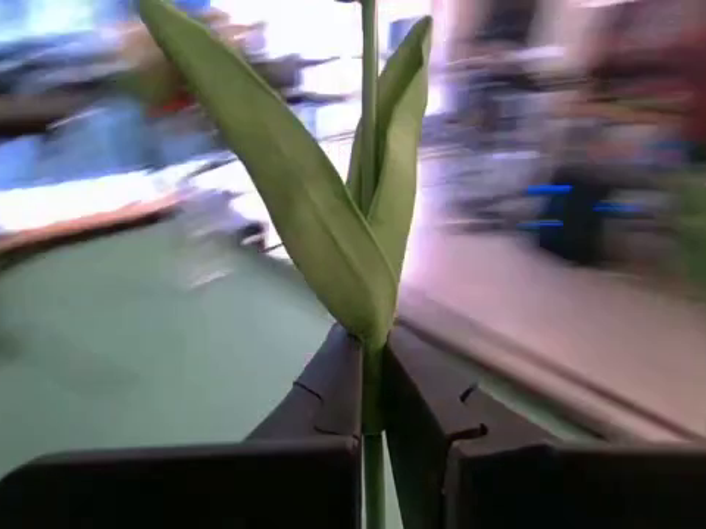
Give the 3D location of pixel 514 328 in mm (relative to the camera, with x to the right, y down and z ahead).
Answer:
(754, 301, 2267)

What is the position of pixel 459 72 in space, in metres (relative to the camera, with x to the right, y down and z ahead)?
(0.767, -1.386, 3.468)

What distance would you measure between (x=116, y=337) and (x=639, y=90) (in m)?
3.19

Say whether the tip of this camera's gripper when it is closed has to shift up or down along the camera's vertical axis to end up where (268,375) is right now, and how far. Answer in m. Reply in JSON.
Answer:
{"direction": "down", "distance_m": 0.091}

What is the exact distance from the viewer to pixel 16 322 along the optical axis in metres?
0.52

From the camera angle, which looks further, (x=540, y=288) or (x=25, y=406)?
(x=540, y=288)

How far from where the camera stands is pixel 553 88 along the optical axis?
3104 millimetres

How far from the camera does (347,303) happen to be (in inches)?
3.90

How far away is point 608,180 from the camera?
9.452 feet

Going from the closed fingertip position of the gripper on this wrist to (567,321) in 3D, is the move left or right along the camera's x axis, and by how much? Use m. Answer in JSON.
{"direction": "right", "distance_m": 1.032}

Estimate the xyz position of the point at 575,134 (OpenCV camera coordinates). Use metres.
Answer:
(1.415, -0.828, 3.074)

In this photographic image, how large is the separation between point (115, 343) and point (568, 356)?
6.581 ft

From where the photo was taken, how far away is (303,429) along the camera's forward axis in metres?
0.06

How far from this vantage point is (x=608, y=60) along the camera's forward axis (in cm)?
288.9

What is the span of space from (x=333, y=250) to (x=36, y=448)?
15.66 inches

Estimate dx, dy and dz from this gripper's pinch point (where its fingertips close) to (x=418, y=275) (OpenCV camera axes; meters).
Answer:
(0.356, 0.043, 2.577)

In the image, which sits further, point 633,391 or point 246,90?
point 633,391

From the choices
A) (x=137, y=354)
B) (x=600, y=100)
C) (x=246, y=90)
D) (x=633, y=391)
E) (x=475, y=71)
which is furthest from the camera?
(x=475, y=71)

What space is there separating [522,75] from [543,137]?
0.43m

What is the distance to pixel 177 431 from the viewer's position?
0.40 metres

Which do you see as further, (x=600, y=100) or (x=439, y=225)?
(x=439, y=225)

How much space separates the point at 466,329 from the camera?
7.302 ft

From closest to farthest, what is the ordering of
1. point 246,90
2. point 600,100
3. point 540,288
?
point 246,90 → point 540,288 → point 600,100

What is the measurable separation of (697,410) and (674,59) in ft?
6.43

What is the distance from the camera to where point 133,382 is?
447mm

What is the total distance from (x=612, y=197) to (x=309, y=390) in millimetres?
3256

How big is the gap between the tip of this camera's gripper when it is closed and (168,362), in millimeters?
424
